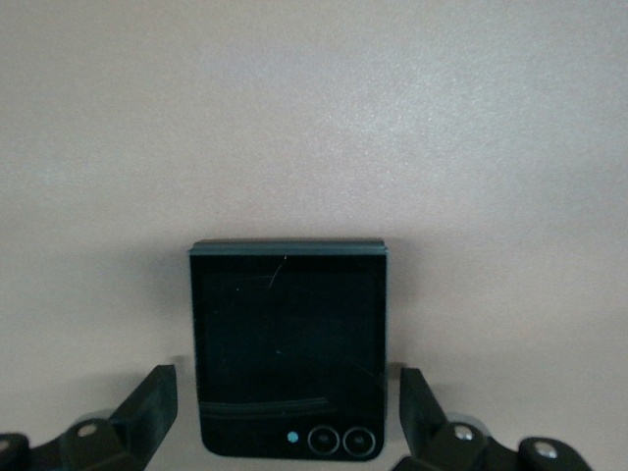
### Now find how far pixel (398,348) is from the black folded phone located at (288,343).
That's roughly 0.045 m.

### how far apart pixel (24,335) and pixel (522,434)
That's roughly 0.213 m.

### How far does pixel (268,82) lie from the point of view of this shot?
Estimated at 0.145 m.

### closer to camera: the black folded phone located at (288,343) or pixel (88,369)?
The black folded phone located at (288,343) is nearer the lens.

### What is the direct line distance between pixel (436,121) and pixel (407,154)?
Straight line: 0.016 m.

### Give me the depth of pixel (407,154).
Its depth is about 0.144 m.

